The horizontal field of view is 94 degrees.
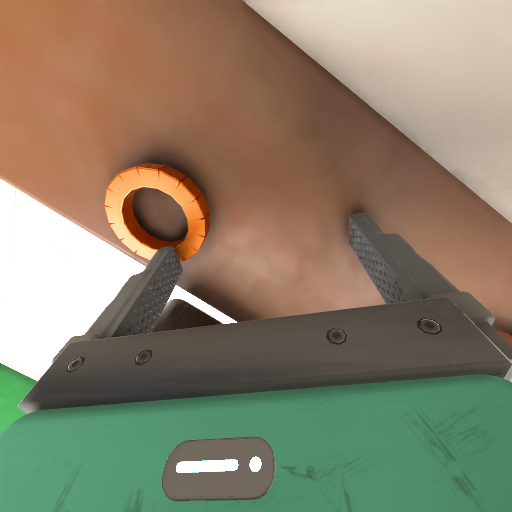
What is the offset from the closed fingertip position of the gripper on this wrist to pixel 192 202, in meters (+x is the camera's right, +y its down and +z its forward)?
(-0.039, -0.024, -0.015)

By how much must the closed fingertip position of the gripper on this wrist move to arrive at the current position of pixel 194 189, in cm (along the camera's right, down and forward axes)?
(-3.8, -3.2, -1.3)

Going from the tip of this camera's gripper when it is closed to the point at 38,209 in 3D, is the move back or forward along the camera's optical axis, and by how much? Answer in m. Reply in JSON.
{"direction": "forward", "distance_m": 0.949}

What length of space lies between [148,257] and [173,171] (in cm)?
6.1

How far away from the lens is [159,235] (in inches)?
6.63

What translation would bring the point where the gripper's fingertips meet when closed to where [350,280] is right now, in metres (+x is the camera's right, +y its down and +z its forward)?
(0.062, 0.024, 0.010)

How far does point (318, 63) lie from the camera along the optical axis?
0.373 feet

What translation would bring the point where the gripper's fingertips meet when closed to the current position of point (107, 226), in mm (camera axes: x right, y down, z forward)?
(-109, -14, 19)

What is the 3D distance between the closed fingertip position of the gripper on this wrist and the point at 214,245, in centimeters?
3.4

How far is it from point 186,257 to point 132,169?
60 millimetres

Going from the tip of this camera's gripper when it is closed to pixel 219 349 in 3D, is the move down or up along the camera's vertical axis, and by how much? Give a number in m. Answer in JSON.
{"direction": "down", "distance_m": 0.031}

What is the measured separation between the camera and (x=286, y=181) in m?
0.140

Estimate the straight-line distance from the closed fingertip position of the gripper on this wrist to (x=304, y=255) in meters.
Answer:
0.032

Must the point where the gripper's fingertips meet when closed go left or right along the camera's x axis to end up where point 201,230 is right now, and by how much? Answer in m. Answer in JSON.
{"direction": "left", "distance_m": 0.036}

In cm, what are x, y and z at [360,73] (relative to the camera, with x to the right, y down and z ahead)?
(4.0, -7.1, 9.2)

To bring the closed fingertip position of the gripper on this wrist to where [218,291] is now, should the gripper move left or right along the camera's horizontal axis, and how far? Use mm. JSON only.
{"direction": "left", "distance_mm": 31}

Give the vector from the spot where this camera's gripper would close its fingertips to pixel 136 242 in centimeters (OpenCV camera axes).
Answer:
(-8.1, -0.2, 0.4)

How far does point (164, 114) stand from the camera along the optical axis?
0.437 ft

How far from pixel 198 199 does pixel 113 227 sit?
0.061 metres

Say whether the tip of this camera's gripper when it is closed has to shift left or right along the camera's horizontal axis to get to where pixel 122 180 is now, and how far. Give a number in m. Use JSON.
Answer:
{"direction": "left", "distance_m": 0.078}
